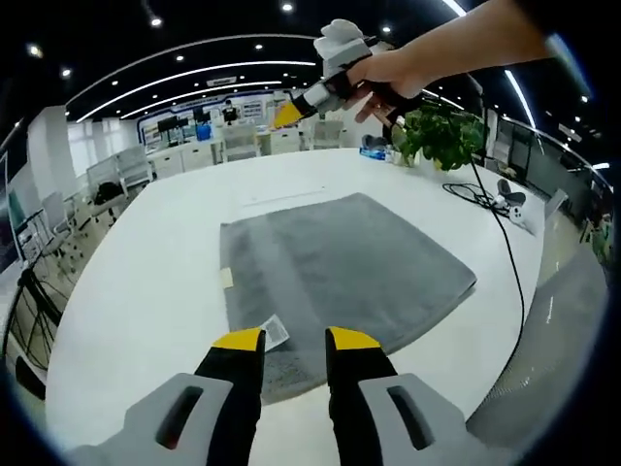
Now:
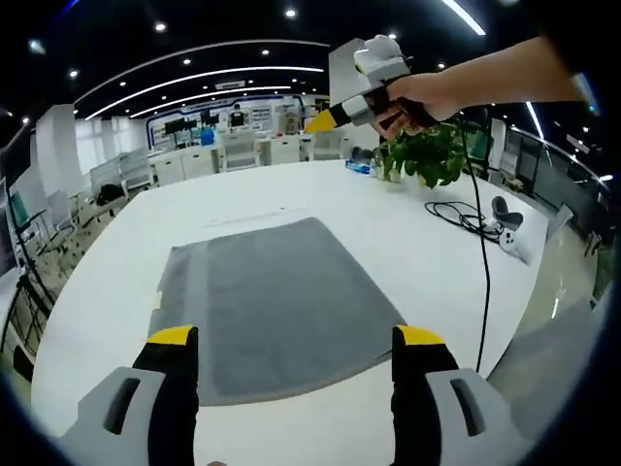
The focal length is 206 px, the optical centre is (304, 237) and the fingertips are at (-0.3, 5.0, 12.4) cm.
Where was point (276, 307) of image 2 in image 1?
[366, 266]
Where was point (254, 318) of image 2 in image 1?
[352, 278]
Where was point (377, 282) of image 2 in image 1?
[440, 243]
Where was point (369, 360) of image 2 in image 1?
[455, 300]
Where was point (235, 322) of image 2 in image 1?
[334, 285]
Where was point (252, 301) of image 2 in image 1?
[342, 263]
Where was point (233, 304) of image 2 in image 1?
[322, 269]
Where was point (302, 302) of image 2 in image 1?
[387, 261]
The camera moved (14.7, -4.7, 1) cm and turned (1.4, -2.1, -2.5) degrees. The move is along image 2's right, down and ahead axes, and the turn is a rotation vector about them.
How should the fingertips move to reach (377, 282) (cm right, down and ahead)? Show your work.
Same point in image 1: (440, 243)
Lens distortion: too large to triangulate
Depth by eye ≈ 33.1 cm
Right of the camera ≈ 12.6 cm
Down from the camera ≈ 7.7 cm
From the fingertips = (right, down, depth) − fingertips = (12.6, 7.7, 33.1) − (-0.3, 5.0, 12.4) = (12.9, 2.7, 20.7) cm
Between the fingers? no
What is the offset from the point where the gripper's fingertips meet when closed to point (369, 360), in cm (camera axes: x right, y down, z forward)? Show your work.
Same point in image 1: (455, 300)
Lens distortion: too large to triangulate
Depth by eye ≈ 21.1 cm
Right of the camera ≈ 8.0 cm
Down from the camera ≈ 15.2 cm
From the fingertips = (right, down, depth) − fingertips = (8.0, 15.2, 21.1) − (-0.3, 5.0, 12.4) = (8.3, 10.2, 8.7) cm
Between the fingers? no
